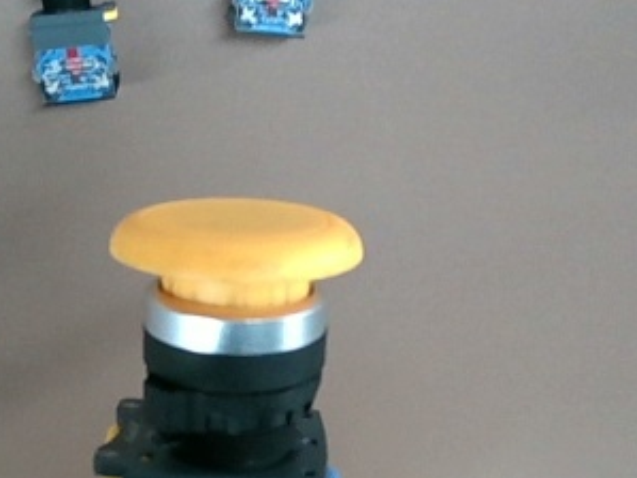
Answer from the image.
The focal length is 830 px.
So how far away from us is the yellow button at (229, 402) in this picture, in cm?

around 12.6 cm

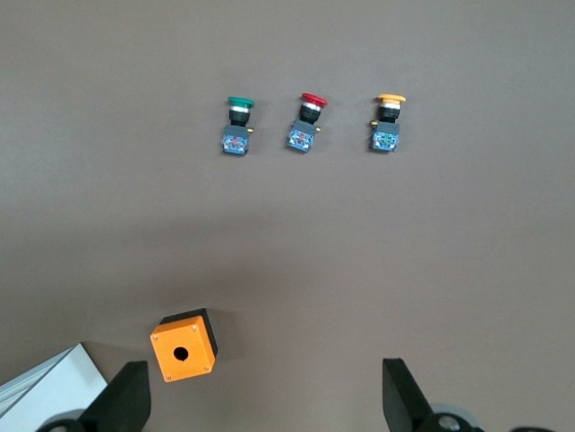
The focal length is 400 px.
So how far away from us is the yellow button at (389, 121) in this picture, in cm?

around 56.7 cm

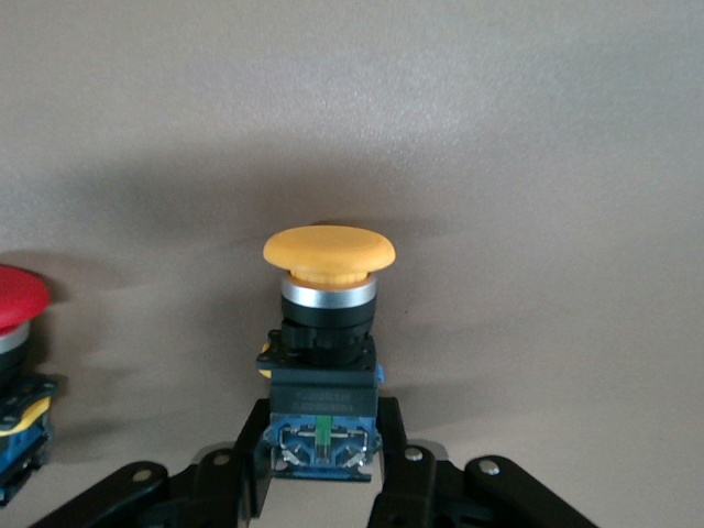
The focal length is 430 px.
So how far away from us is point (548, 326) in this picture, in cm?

around 15.8 cm

